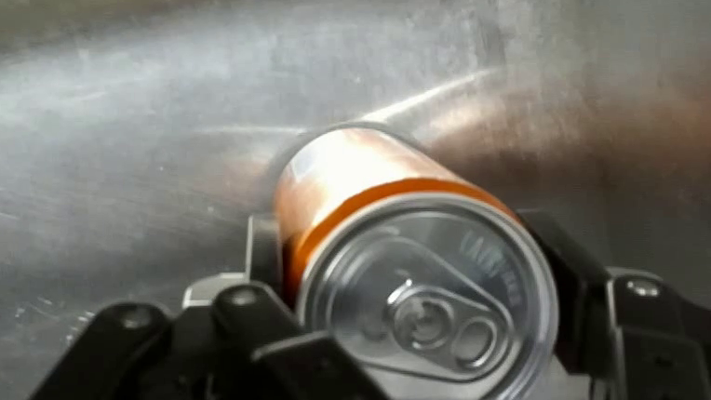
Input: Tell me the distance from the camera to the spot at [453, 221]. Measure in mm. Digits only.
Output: 135
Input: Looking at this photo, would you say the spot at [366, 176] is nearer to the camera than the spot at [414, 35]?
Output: yep
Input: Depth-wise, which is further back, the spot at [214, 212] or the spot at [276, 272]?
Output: spot at [214, 212]
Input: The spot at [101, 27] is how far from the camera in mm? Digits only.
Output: 204
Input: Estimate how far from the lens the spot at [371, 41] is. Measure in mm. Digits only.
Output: 215
